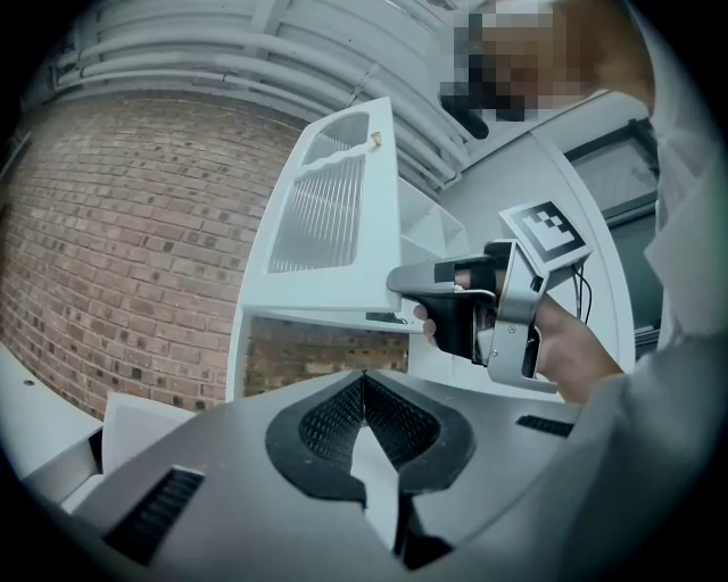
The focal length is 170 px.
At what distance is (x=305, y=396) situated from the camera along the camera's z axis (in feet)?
0.227

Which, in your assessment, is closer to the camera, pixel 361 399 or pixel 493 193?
pixel 361 399

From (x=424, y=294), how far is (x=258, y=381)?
0.645 m

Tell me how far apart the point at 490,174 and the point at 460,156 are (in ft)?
1.386

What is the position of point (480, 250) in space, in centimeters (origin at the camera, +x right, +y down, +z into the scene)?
(91.9, -29.9, 116.9)

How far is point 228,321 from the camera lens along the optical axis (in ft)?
1.653

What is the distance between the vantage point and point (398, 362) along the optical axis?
86.8 cm

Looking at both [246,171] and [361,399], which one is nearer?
[361,399]

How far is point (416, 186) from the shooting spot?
4.525 ft

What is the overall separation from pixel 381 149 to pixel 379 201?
13.8 cm

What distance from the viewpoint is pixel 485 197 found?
46.34 inches

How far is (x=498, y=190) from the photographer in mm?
1074

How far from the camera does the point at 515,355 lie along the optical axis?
0.100 m

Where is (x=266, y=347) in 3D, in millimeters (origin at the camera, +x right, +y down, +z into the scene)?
(-346, 212, 556)

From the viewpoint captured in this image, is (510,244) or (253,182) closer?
(510,244)

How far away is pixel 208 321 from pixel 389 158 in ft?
2.284

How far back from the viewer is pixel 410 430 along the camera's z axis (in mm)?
62
